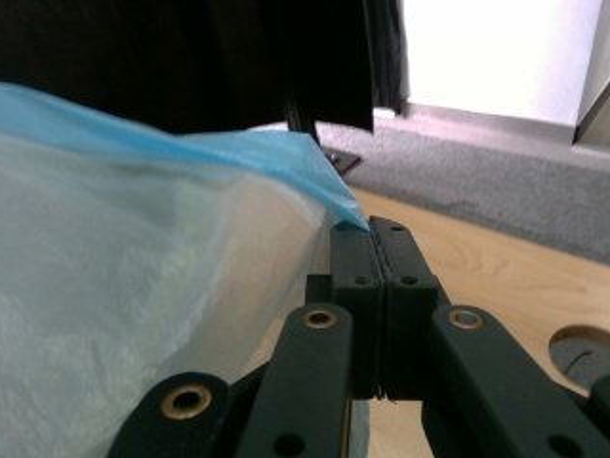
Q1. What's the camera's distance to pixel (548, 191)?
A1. 1.301 meters.

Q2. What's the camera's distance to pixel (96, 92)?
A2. 1.169 meters.

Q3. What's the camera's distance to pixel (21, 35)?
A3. 1.016 meters.

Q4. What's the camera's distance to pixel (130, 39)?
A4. 1.186 meters.

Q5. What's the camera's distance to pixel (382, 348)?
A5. 0.077 meters.

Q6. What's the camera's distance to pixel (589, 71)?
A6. 1.349 meters.

